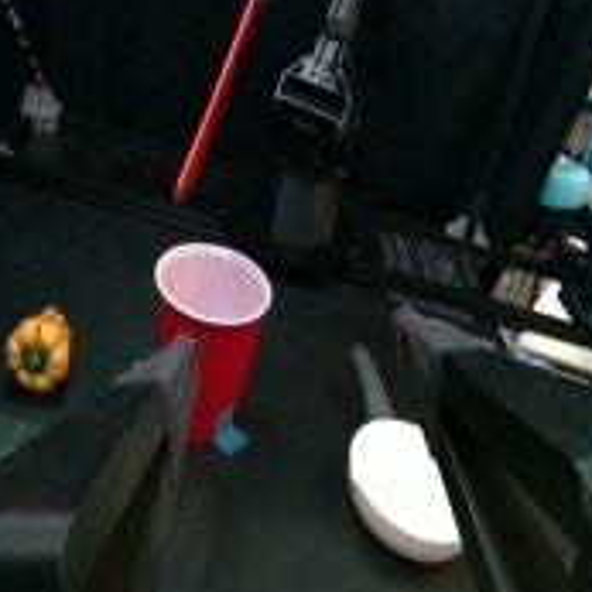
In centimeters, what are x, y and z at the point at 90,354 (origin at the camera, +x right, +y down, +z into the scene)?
(-20.5, 4.3, 52.6)

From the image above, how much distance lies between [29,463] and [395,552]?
16.32 inches

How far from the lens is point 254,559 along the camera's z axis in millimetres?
414

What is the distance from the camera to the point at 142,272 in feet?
2.14

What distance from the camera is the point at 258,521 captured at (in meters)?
0.44

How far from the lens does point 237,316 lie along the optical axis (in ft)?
1.63

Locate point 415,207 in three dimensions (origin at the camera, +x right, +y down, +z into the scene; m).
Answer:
(0.218, -0.122, 0.976)

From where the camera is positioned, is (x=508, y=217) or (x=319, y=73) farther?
(x=508, y=217)

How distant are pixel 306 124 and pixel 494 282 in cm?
44.4

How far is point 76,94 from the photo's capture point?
0.89 metres

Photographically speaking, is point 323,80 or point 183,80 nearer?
point 323,80

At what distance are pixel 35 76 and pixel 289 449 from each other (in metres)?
0.65

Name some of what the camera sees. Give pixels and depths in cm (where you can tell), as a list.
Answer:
- cup (213, 337): 42.9 cm
- knife (224, 83)

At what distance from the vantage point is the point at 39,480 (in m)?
0.08

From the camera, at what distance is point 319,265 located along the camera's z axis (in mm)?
740

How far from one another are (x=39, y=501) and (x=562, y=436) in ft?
0.26

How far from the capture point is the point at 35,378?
0.47m

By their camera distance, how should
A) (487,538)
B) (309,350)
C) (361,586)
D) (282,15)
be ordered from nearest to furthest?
(487,538) → (361,586) → (309,350) → (282,15)
